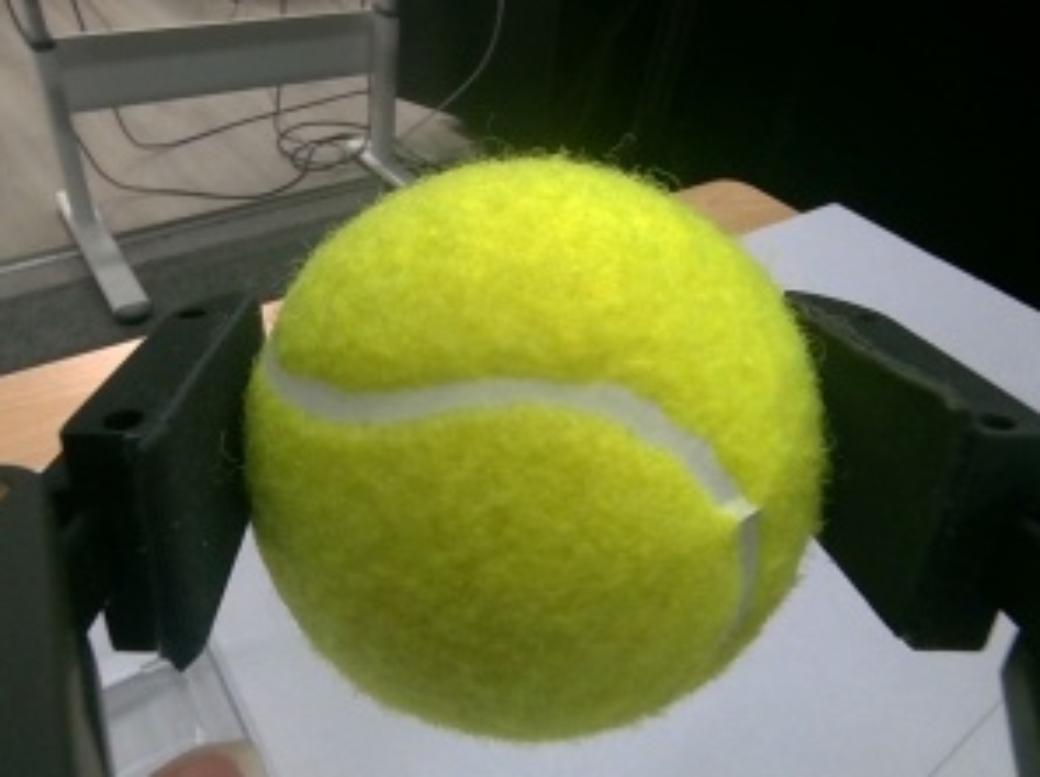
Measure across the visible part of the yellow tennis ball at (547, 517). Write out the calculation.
Real span ≈ 6.6 cm
Opposite edges: (488, 163), (583, 733)
Apparent span = √((583 - 488)² + (733 - 163)²) = 578 px
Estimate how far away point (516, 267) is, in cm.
7.8
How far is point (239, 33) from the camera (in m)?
1.652
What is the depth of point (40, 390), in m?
0.403
